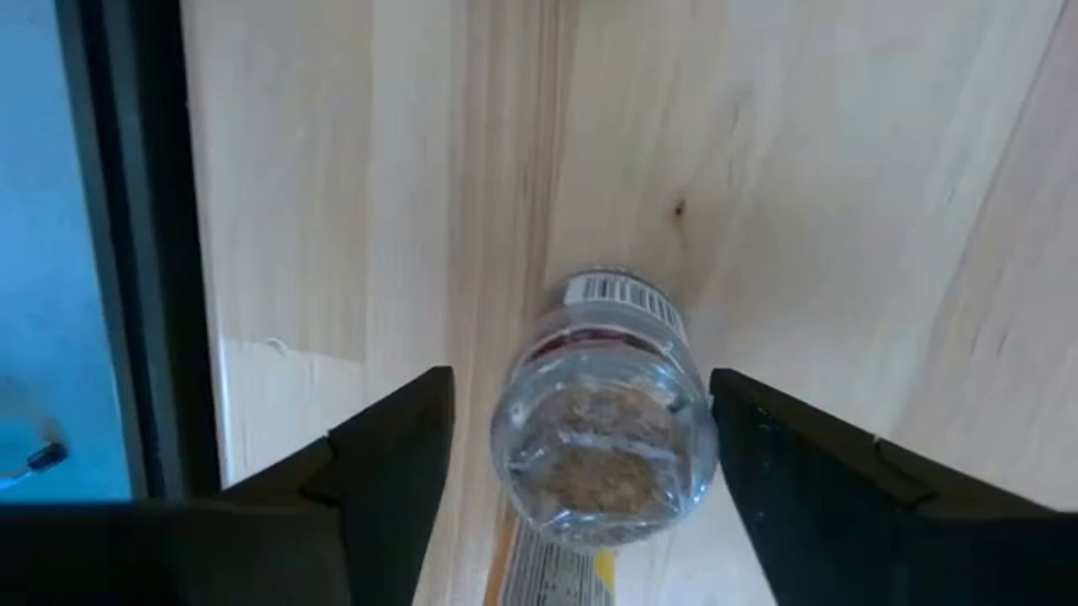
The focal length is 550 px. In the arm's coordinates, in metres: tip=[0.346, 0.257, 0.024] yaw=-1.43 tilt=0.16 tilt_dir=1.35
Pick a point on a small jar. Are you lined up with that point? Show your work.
Small jar: pixel (603, 436)
Where the gripper would land: (589, 392)
Gap right in the image ≈ 0.003 m
Gap up in the image ≈ 0.002 m
Image right, in the arm's axes = (cos(yaw), sin(yaw)) = (cos(-1.43), sin(-1.43)) = (0.140, -0.990)
Image up, in the arm's axes = (-sin(yaw), cos(yaw)) = (0.990, 0.140)
Move = gap right * image right + gap up * image up = 0.003 * (0.140, -0.990) + 0.002 * (0.990, 0.140) = (0.002, -0.003) m
Goal = tip + move = (0.346, 0.257) + (0.002, -0.003) = (0.348, 0.254) m
Distance to move = sqrt(0.002^2 + (-0.003)^2) = 0.004 m
Lined up (within 0.02 m)? 0.004 < 0.02, so yes
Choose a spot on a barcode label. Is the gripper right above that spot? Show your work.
Barcode label: pixel (593, 287)
Where the gripper would land: (589, 392)
Gap right in the image ≈ -0.001 m
Gap up in the image ≈ 0.015 m
Image right, in the arm's axes = (cos(yaw), sin(yaw)) = (cos(-1.43), sin(-1.43)) = (0.140, -0.990)
Image up, in the arm's axes = (-sin(yaw), cos(yaw)) = (0.990, 0.140)
Move = gap right * image right + gap up * image up = -0.001 * (0.140, -0.990) + 0.015 * (0.990, 0.140) = (0.015, 0.003) m
Goal = tip + move = (0.346, 0.257) + (0.015, 0.003) = (0.361, 0.260) m
Distance to move = sqrt(0.015^2 + 0.003^2) = 0.015 m
Lined up (within 0.02 m)? 0.015 < 0.02, so yes
